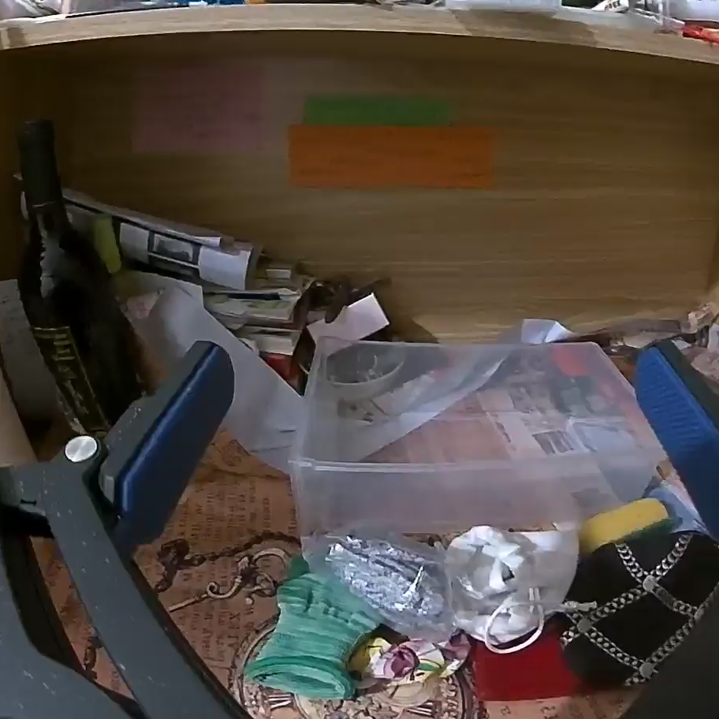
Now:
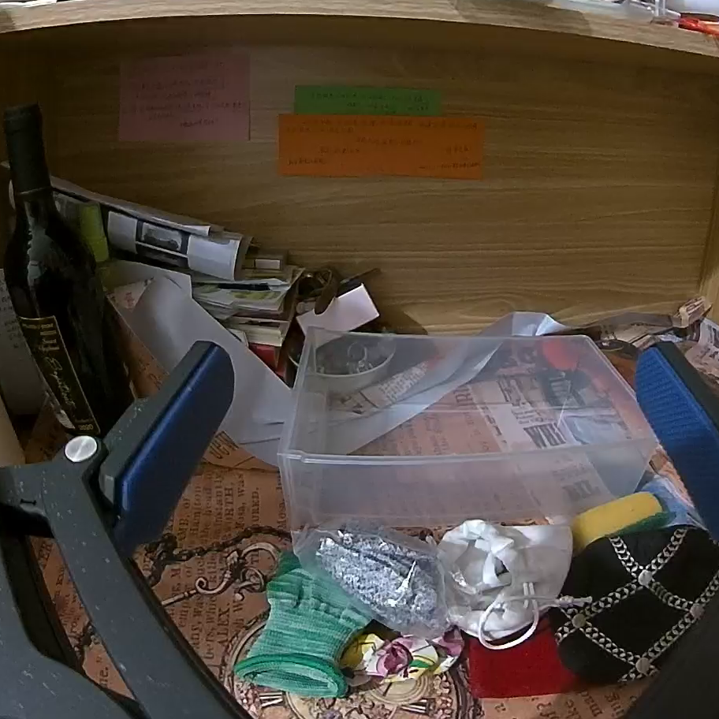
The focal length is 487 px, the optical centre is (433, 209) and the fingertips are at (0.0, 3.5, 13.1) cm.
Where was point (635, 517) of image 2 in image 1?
[641, 523]
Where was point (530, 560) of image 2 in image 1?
[537, 565]
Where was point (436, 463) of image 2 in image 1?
[447, 471]
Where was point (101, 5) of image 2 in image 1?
[110, 22]
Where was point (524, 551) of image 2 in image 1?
[531, 557]
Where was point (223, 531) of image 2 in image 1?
[235, 537]
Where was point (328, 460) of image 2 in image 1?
[339, 468]
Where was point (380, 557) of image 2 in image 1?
[388, 562]
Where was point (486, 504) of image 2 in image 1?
[495, 511]
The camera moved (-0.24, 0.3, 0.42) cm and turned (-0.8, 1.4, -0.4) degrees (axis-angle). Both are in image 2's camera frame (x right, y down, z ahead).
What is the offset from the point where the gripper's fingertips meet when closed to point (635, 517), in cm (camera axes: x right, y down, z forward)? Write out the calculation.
In image 1: (641, 523)
Lens distortion: too large to triangulate
Depth by eye ~ 24.7 cm
Right of the camera ~ 13.0 cm
Down from the camera ~ 19.9 cm
Offset = (right, down, depth) - fingertips = (13.0, 19.9, 24.7) - (0.0, 3.5, 13.1) = (13.0, 16.4, 11.6) cm
If I closed now, would that point be between the fingertips? no
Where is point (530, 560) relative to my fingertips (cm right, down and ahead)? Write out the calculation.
In image 1: (537, 565)
Lens distortion: too large to triangulate
Depth by eye ~ 21.1 cm
Right of the camera ~ 5.3 cm
Down from the camera ~ 19.2 cm
Offset = (right, down, depth) - fingertips = (5.3, 19.2, 21.1) - (0.0, 3.5, 13.1) = (5.3, 15.7, 8.0) cm
If I closed now, would that point be between the fingertips? no
